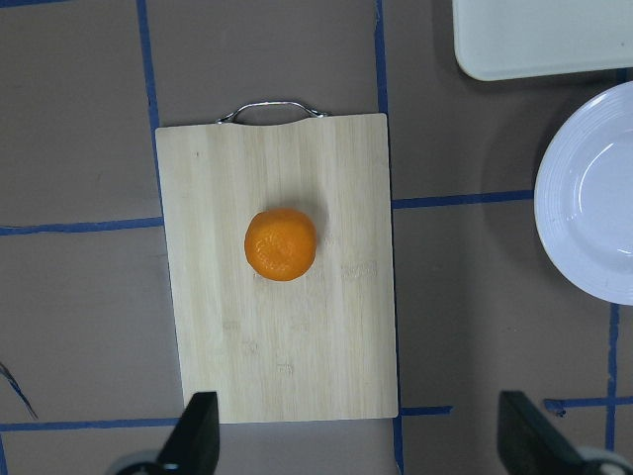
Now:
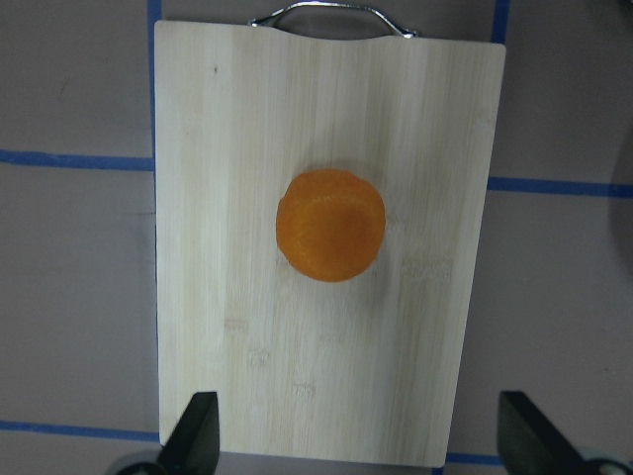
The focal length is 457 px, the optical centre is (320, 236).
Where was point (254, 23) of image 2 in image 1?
[219, 121]
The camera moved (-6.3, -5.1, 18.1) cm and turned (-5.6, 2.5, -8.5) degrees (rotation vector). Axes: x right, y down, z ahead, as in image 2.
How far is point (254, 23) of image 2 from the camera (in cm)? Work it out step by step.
Same point in image 1: (219, 121)
Lens distortion: small
Corrected for the turn = (219, 121) rotated by (5.6, -2.5, 8.5) degrees = (217, 55)
Disparity in x = 217 - 254 = -37 px
Pixels from centre = 217 - 320 = -103 px
Depth = (focal length * move right - pixels from centre * move ahead) / disparity = (457 * (-6.3) - (-103) * 18.1) / (-37) = (-2879.1 - (-1864.3)) / (-37) = -1014.8 / (-37) = 27.4 cm
